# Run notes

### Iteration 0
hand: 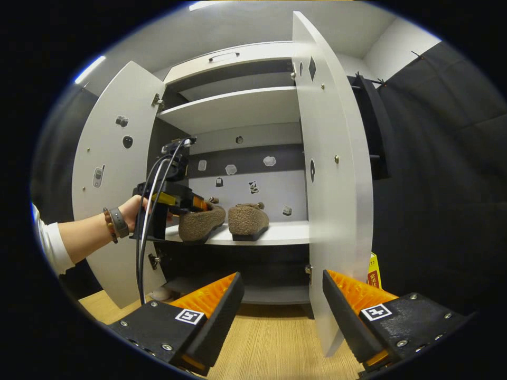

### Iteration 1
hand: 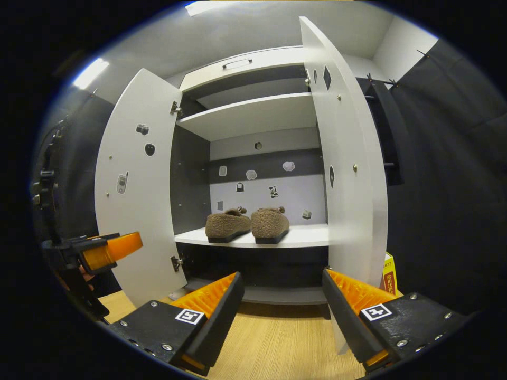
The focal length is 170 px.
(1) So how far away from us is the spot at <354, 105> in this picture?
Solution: The spot at <354, 105> sits about 10.5 centimetres away.
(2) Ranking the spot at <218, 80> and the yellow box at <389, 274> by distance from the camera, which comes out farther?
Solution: The spot at <218, 80> is farther.
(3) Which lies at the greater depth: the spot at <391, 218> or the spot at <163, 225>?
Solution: The spot at <391, 218>, it's more distant.
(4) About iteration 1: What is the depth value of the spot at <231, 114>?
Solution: Close to 48.3 centimetres.
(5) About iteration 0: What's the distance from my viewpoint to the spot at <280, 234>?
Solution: It's roughly 39.6 centimetres from the lens.
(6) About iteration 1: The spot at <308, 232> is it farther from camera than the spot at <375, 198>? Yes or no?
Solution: yes
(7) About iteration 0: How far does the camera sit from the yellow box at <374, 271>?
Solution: The yellow box at <374, 271> sits about 28.6 centimetres away.
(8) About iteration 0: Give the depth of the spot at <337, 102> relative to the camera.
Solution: About 10.7 centimetres from the camera.
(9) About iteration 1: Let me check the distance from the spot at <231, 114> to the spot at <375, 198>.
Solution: 50.3 centimetres or so.
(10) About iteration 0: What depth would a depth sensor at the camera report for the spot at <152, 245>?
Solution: Somewhere near 40.4 centimetres.
